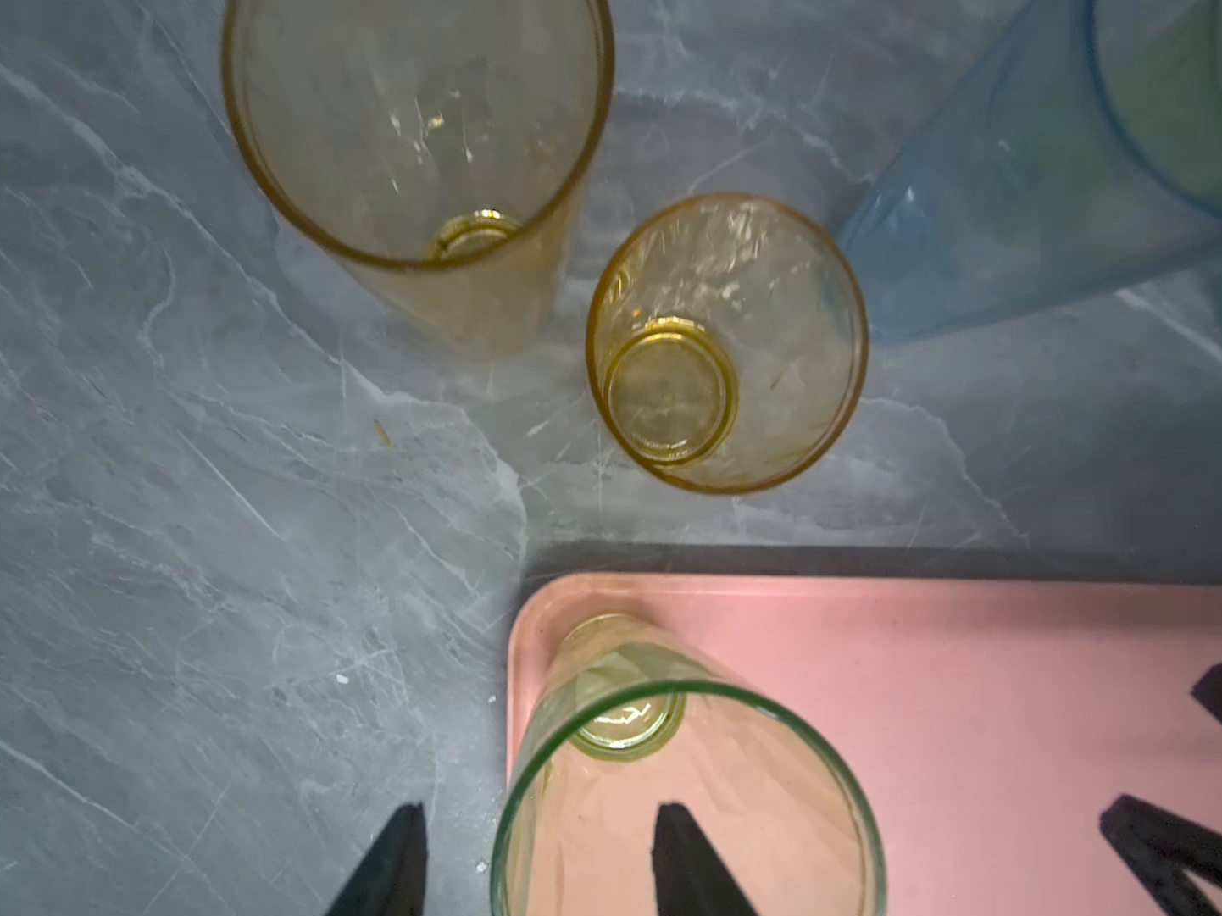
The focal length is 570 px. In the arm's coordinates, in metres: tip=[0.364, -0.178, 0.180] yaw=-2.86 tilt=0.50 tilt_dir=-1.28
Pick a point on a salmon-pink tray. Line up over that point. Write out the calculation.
Salmon-pink tray: pixel (1003, 704)
Spot straight below the gripper: (539, 774)
Offset right in the picture: about 0.211 m
Offset up in the picture: about -0.027 m, after correcting for the viewing angle (in raw pixels, the point is above the landing spot)
Picture right, in the arm's axes = (cos(yaw), sin(yaw)) = (cos(-2.86), sin(-2.86)) = (-0.961, -0.278)
Picture up, in the arm's axes = (-sin(yaw), cos(yaw)) = (0.278, -0.961)
Move = offset right * picture right + offset up * picture up = 0.211 * (-0.961, -0.278) + (-0.027) * (0.278, -0.961) = (-0.210, -0.033) m
Target = tip + move = (0.364, -0.178) + (-0.210, -0.033) = (0.154, -0.211) m
Length of the move = sqrt((-0.210)^2 + (-0.033)^2) = 0.213 m
Already lined up (within 0.02 m)? 0.213 >= 0.02, so no
